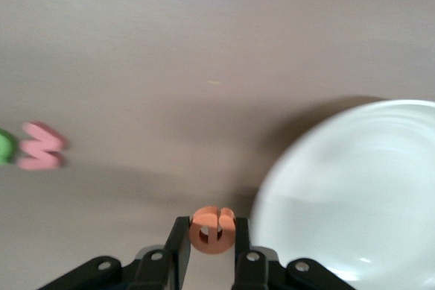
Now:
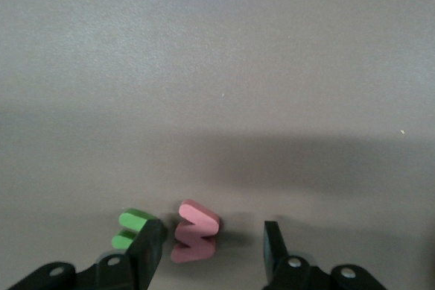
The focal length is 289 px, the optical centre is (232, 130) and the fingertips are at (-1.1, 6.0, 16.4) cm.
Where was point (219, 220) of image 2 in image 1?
[65, 140]
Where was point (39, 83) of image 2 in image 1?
out of view
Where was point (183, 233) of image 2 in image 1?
[31, 147]
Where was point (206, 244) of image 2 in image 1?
[51, 158]
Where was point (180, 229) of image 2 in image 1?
[28, 143]
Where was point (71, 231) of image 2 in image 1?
out of view
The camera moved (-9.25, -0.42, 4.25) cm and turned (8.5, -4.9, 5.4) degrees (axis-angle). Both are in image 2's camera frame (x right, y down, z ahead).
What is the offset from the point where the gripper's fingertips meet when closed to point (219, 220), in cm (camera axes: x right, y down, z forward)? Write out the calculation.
Match in image 1: (65, 140)
Lens distortion: small
Corrected for the turn = (65, 140) rotated by (-8.5, 4.9, -5.4) degrees = (97, 196)
Parallax in x = 97 - 219 = -122 px
Pixels from centre = 97 - 232 = -135 px
Depth = (focal length × move right - pixels from centre × move ahead) / parallax = (289 × (-9.25) - (-135) × 4.25) / (-122) = (-2673.25 - (-573.75)) / (-122) = -2099.5 / (-122) = 17.2 cm
Right of the camera = (x - centre x) × depth / focal length = (219 - 232) × 17.2 / 289 = -0.8 cm
Down from the camera = (y - centre y) × depth / focal length = (220 - 130) × 17.2 / 289 = 5.4 cm
Offset = (right, down, depth) - fingertips = (-0.8, 5.4, 17.2) - (-1.1, 6.0, 16.4) = (0.3, -0.6, 0.8) cm
Would closing now pinch that exact spot? maybe
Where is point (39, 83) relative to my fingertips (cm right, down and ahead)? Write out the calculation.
Match in image 1: out of view, so can't triangulate
Depth ≈ 16.3 cm
Right of the camera ≈ -11.1 cm
Down from the camera ≈ -2.7 cm
Offset = (right, down, depth) - fingertips = (-11.1, -2.7, 16.3) - (-1.1, 6.0, 16.4) = (-10.0, -8.7, -0.1) cm
Would closing now pinch that exact spot? no
